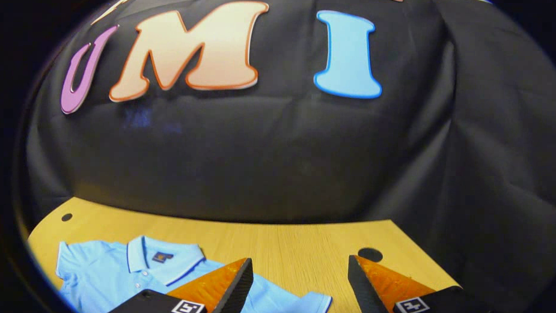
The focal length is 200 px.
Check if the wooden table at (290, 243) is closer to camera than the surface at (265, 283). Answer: nope
